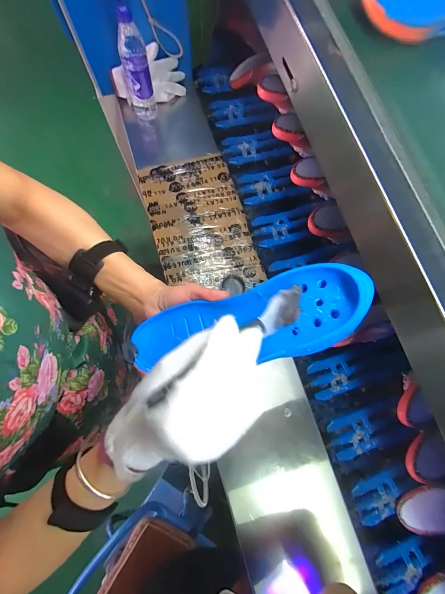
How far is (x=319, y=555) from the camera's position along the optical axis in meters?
0.494

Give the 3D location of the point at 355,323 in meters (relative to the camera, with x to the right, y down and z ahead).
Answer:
(0.119, 0.024, 0.231)

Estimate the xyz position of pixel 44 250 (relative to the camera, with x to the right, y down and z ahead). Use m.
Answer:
(-0.231, -0.060, 0.354)

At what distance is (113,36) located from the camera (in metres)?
0.678

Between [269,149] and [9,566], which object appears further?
[269,149]

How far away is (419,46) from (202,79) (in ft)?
2.290

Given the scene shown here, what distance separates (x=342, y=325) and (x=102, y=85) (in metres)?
0.947

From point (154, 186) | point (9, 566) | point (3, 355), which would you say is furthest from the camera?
point (154, 186)

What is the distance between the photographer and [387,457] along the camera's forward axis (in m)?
0.796

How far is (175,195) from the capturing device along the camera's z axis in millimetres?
722

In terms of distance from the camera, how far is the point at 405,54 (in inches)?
14.63

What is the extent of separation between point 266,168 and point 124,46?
43.6cm

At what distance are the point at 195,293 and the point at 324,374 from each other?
47.9cm

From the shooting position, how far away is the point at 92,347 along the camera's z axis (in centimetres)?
36.7

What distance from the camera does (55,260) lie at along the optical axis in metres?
0.357

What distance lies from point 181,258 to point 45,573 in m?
0.560

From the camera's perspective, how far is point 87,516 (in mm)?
236

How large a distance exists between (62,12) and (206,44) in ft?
1.432

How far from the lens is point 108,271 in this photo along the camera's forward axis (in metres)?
0.345

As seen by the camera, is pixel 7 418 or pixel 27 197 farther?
pixel 27 197

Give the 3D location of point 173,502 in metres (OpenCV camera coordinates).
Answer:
(-0.166, 0.706, 0.884)

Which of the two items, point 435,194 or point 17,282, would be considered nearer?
point 17,282

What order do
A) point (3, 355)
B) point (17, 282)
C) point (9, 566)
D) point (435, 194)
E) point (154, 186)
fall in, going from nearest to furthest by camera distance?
point (3, 355)
point (17, 282)
point (9, 566)
point (435, 194)
point (154, 186)
